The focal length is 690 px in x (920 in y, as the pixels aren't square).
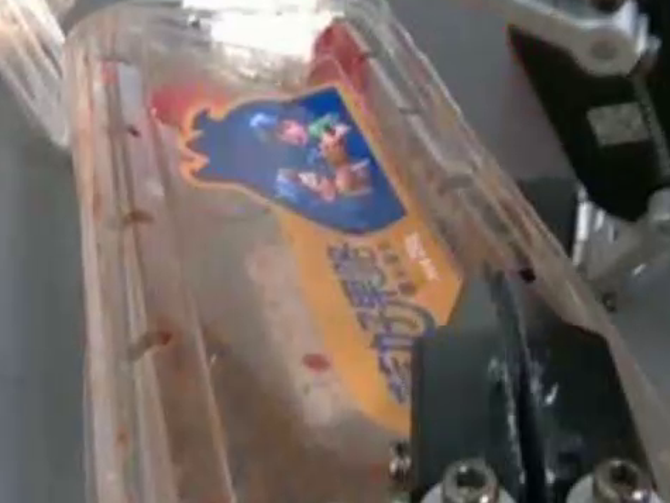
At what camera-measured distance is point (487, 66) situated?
354 mm

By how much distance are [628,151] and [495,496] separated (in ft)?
0.229

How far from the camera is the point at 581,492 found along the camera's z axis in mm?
90

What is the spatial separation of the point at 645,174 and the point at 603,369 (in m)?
0.040

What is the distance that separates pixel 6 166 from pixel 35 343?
0.212 feet

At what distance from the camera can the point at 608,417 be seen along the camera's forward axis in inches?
4.07

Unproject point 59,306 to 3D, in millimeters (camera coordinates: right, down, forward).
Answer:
(-71, 11, 192)

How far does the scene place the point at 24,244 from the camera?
20.6 centimetres

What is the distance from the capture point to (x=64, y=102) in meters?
0.235

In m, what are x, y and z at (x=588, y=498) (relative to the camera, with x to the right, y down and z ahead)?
(0.035, 0.026, 0.089)

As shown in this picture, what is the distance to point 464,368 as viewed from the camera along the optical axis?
0.114m

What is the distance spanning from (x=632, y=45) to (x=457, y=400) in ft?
0.160

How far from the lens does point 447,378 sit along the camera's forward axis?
0.113 m

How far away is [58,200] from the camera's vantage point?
221mm

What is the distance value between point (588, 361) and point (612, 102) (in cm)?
3.9

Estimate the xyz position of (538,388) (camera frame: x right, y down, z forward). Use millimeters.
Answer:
(34, 17, 109)

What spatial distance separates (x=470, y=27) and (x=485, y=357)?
0.299m

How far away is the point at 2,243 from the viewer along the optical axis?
0.671 feet
